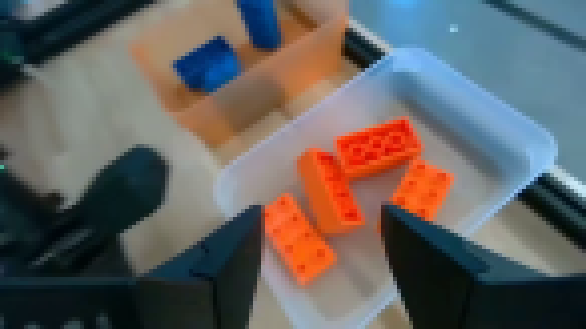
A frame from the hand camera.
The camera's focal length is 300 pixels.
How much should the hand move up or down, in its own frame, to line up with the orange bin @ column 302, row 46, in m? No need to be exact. up: 0.06
